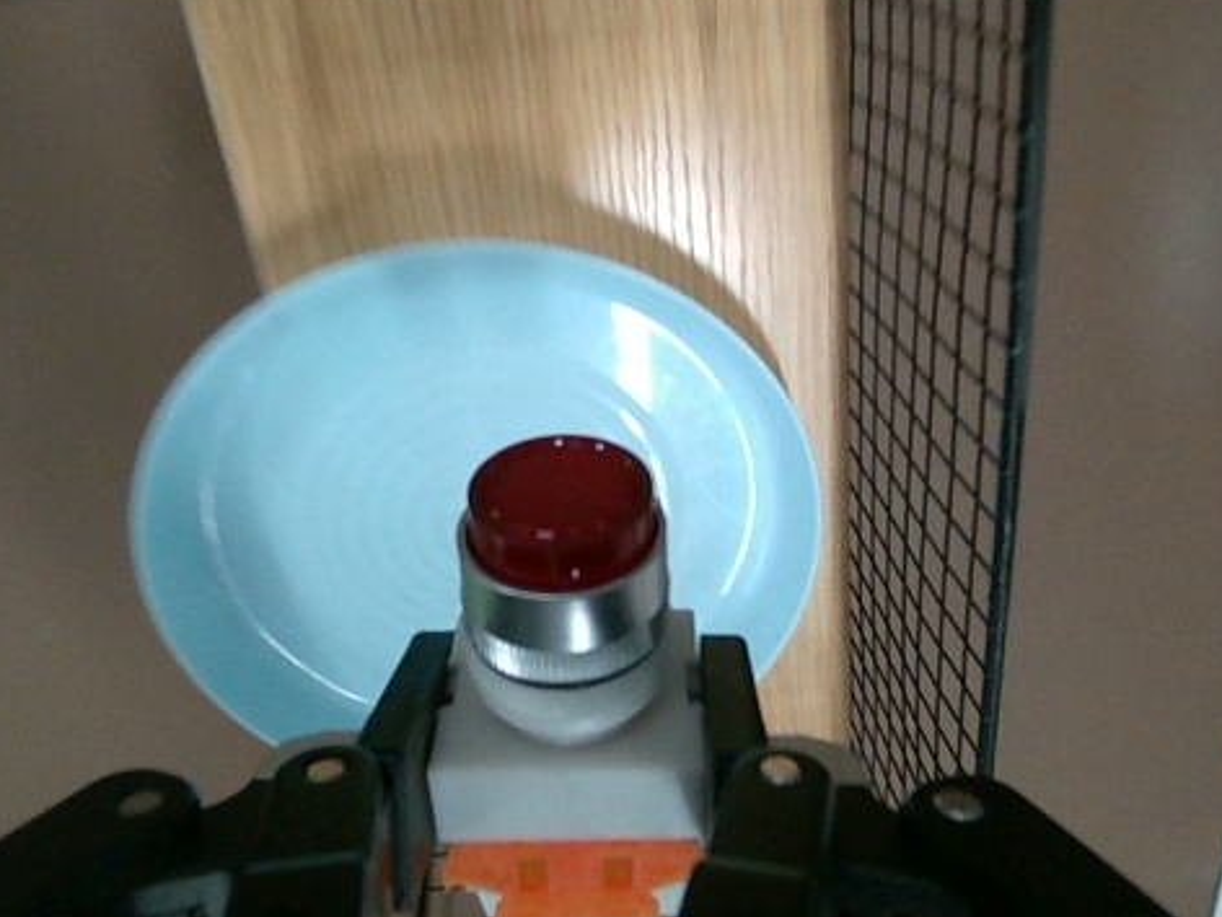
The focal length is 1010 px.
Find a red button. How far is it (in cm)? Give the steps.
Position in the image: (565, 516)
Edges: (469, 514), (658, 514)
Size in the image = 658 − 469 = 189 px
Actual size ≈ 2.3 cm
Depth = focal length × actual size / size in the image = 1010 × 2.3 / 189 = 12.3 cm
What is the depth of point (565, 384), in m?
0.273
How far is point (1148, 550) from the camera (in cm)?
52.7
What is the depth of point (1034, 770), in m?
0.591
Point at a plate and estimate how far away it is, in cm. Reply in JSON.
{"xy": [317, 441], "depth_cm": 27.3}
